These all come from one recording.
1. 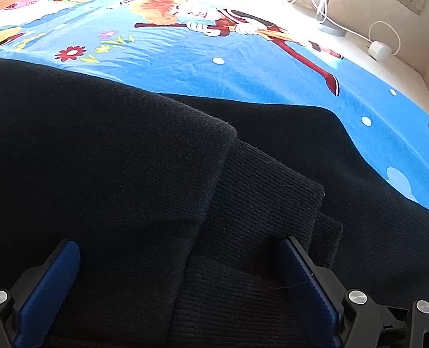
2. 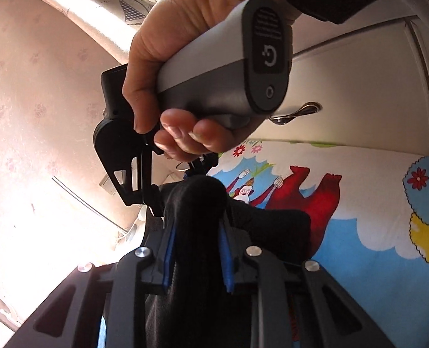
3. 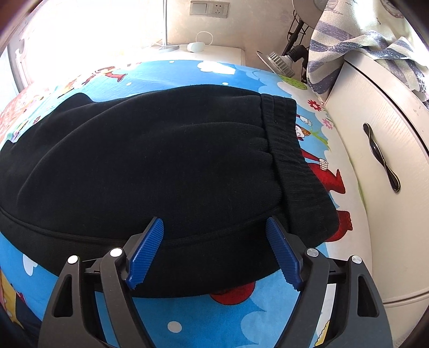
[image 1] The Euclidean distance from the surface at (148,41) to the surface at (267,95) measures 14.8 centimetres.
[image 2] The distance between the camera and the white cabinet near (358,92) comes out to 13.9 centimetres.
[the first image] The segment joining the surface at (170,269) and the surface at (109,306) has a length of 2.9 centimetres.
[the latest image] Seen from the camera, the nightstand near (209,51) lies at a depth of 52.8 centimetres.
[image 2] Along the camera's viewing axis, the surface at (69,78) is 67.0 centimetres out.
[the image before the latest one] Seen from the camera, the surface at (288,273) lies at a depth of 6.6 centimetres.
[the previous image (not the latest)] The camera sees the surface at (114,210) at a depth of 86.8 centimetres.
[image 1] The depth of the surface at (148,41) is 26.4 centimetres.
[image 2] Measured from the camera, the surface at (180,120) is 8.7 centimetres away.
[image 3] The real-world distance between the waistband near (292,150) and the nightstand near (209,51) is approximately 62.5 centimetres.
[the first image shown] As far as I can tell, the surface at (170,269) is 9.7 centimetres from the camera.
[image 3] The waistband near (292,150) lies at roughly 15.2 centimetres from the camera.
